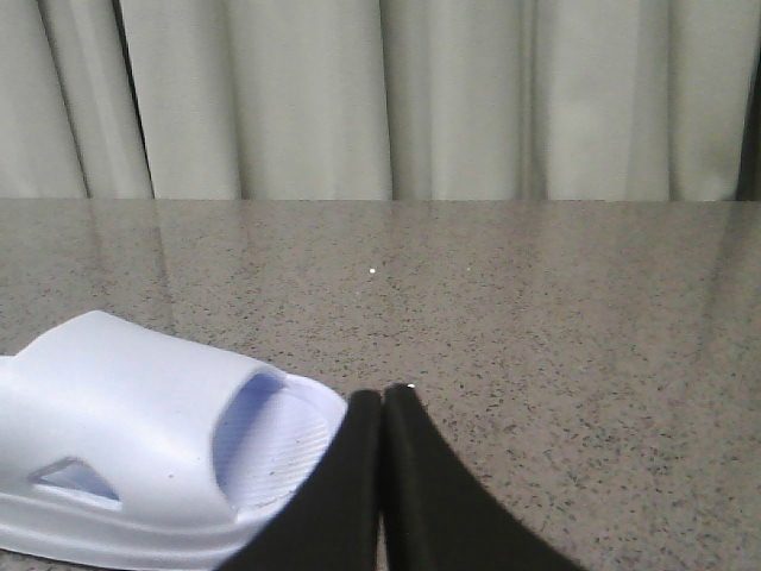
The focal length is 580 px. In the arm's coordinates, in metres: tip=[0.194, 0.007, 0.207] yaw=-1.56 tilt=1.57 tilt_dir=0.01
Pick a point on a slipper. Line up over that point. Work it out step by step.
Slipper: at (155, 440)
Spot straight below the gripper: below the image
Offset right in the image ~ -0.080 m
Offset up in the image ~ 0.069 m
Image right, in the arm's axes = (cos(yaw), sin(yaw)) = (cos(-1.56), sin(-1.56)) = (0.011, -1.000)
Image up, in the arm's axes = (-sin(yaw), cos(yaw)) = (1.000, 0.011)
Move = offset right * image right + offset up * image up = -0.080 * (0.011, -1.000) + 0.069 * (1.000, 0.011) = (0.068, 0.081) m
Goal = tip + move = (0.194, 0.007) + (0.068, 0.081) = (0.262, 0.088) m
Length of the move = sqrt(0.068**2 + 0.081**2) = 0.106 m
Already lined up (within 0.02 m)? 0.106 >= 0.02, so no
